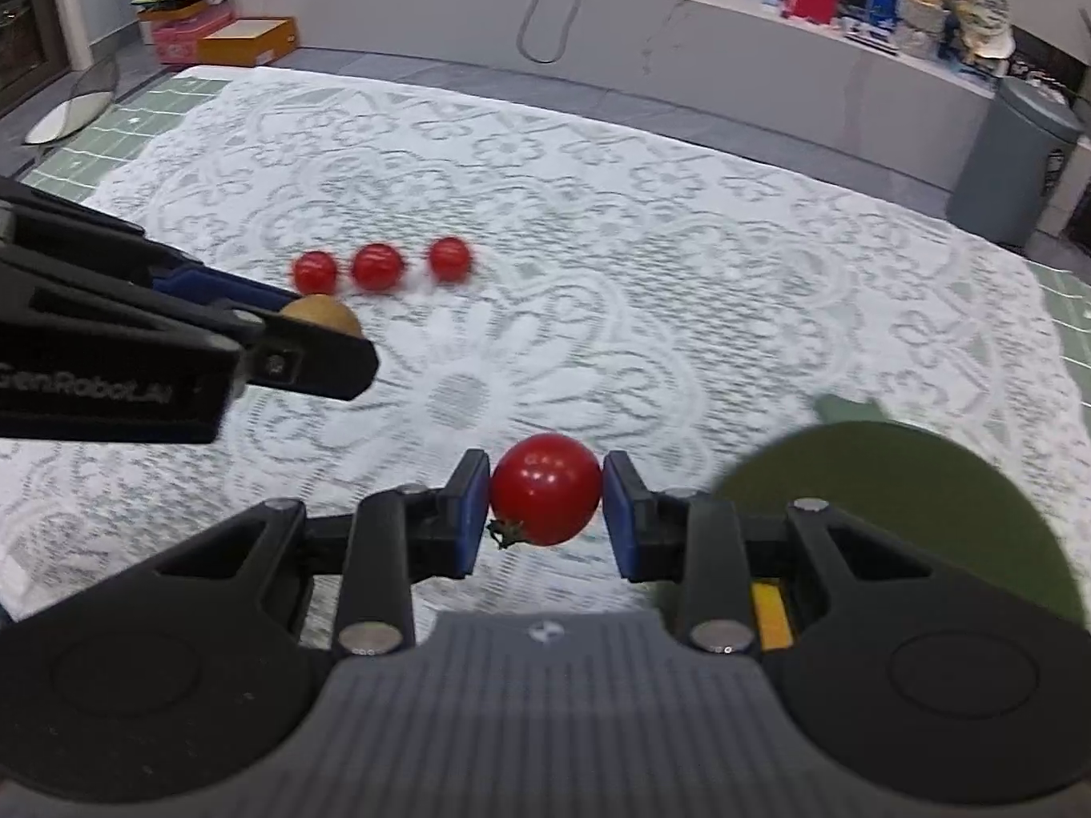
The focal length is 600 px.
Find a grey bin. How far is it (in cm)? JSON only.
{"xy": [1030, 132], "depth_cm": 96.3}
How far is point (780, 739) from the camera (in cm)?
3.8
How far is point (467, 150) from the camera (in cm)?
50.3
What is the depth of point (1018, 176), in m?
1.042
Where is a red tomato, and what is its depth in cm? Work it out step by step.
Location: (545, 486)
Edge pixels: (545, 433), (545, 545)
Size in pixels = 545 - 433 = 112 px
Actual size ≈ 2.8 cm
Depth = focal length * actual size / size in pixels = 600 * 2.8 / 112 = 15.0 cm
